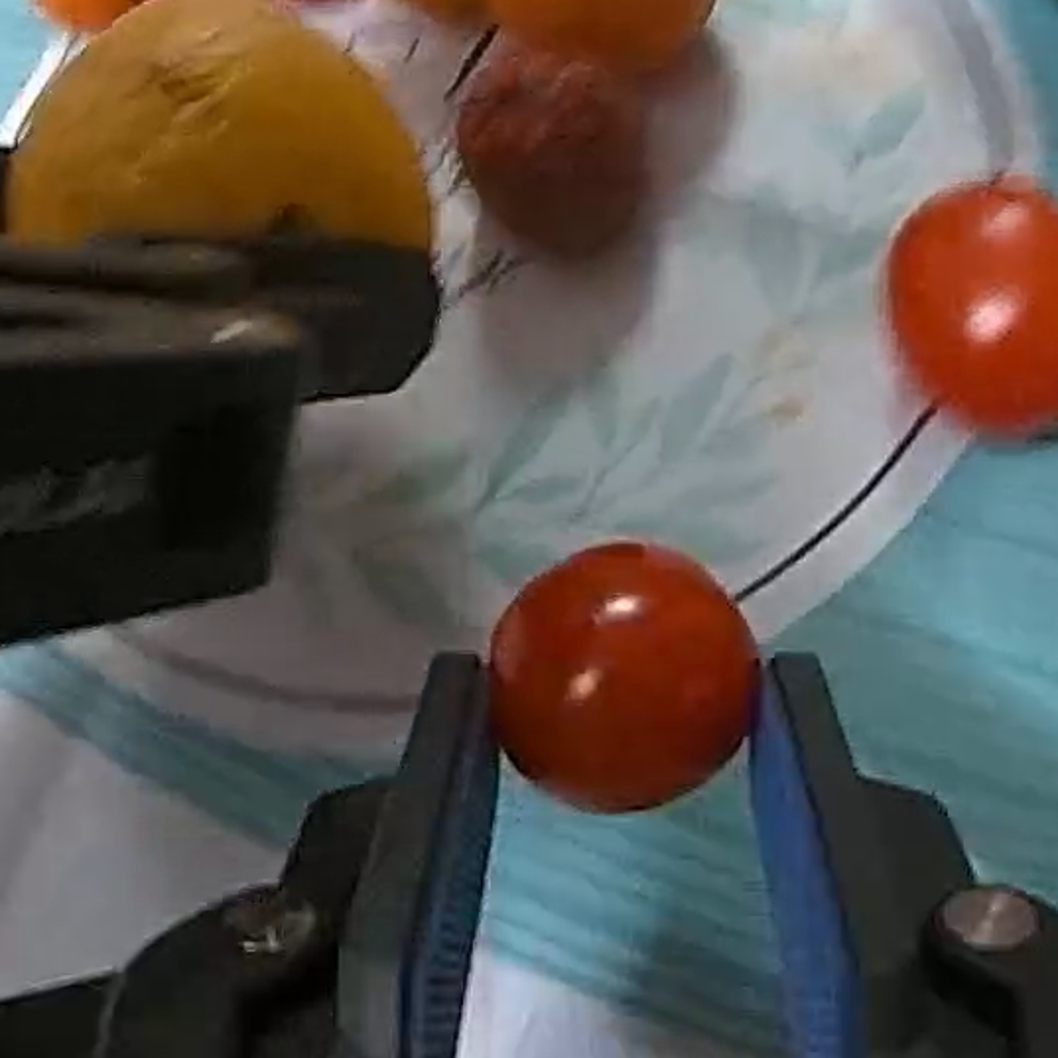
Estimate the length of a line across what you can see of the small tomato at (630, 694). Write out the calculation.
Physical size: about 2.7 cm
Edges: (555, 565), (688, 793)
Size in pixels = sqrt((688 - 555)^2 + (793 - 565)^2) = 264 px
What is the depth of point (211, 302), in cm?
9.7
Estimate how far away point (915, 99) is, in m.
0.195
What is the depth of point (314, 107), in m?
0.131
